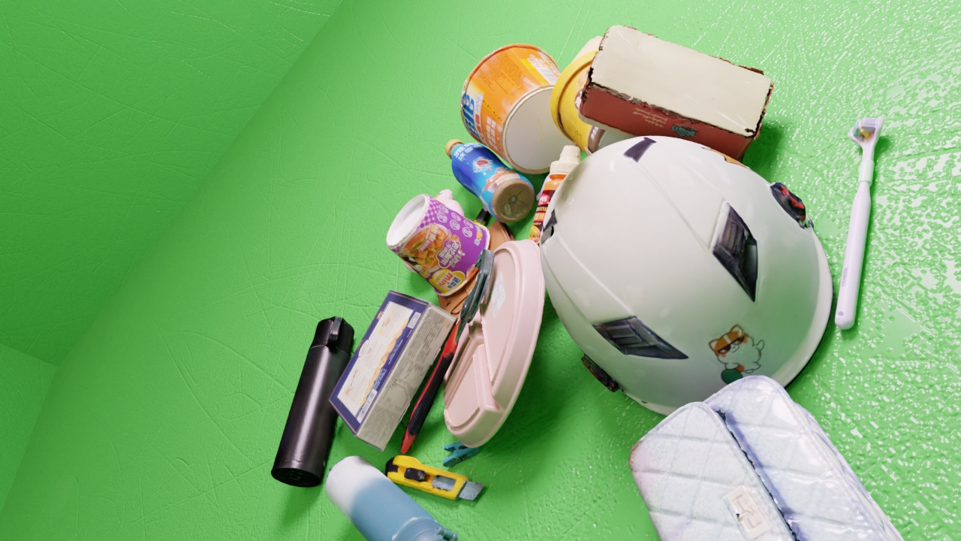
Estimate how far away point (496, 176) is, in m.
0.93
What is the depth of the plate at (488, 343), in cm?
73.6
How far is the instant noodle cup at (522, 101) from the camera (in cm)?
89.5
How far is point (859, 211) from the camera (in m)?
0.53
